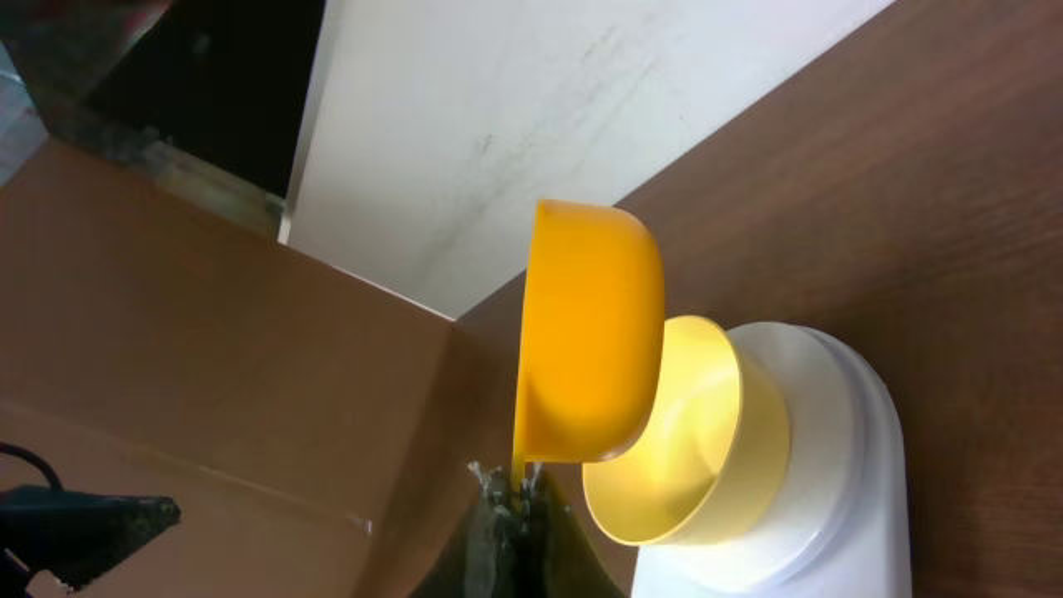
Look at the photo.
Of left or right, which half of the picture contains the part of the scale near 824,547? right
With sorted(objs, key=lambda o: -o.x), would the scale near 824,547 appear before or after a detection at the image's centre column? before
